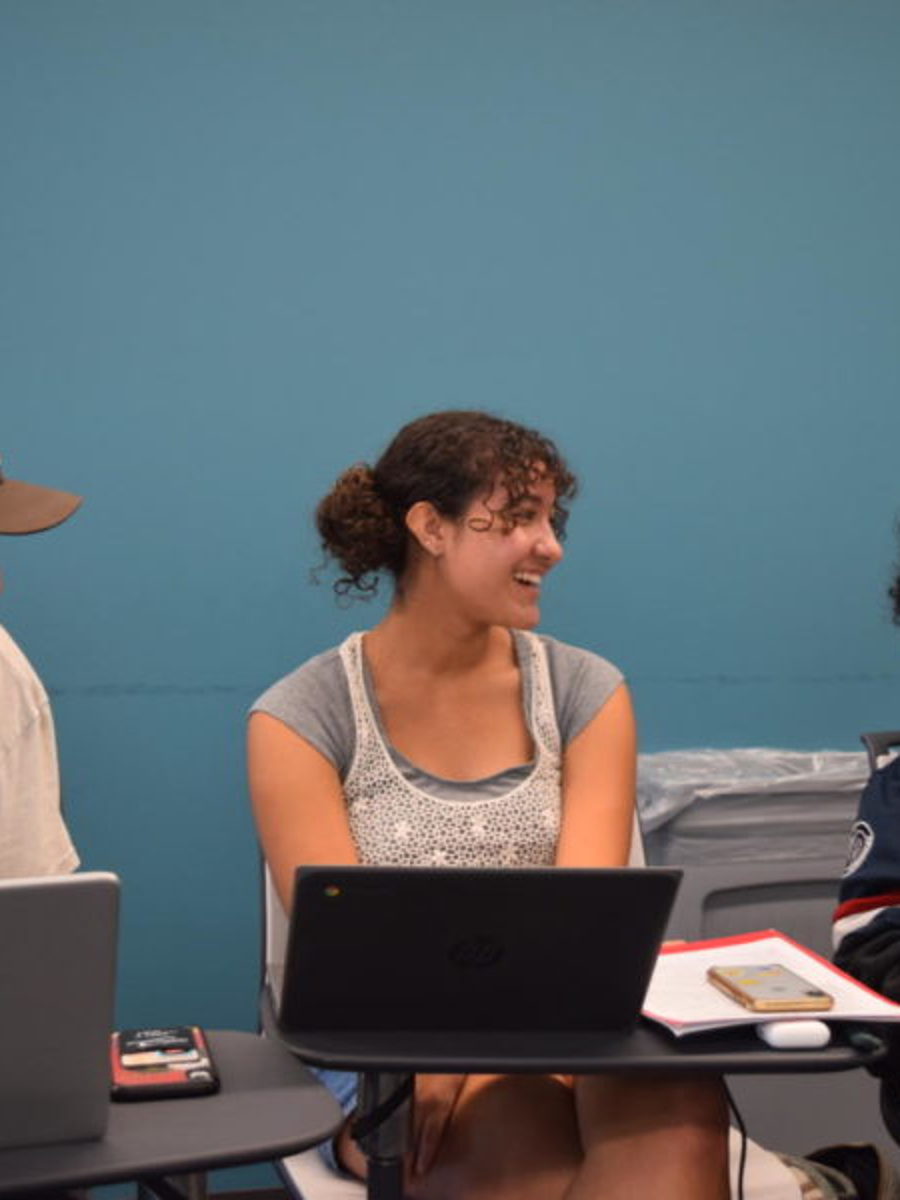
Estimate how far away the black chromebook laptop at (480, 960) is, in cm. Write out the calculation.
Edge pixels: (284, 952), (658, 950)
Real size ≈ 34.3 cm
Size in the image = √((658 - 284)² + (952 - 950)²) = 374 px
Focal length ≈ 1580 px
Distance from the camera = focal length × real size / size in the image = 1580 × 34.3 / 374 = 144.9 cm
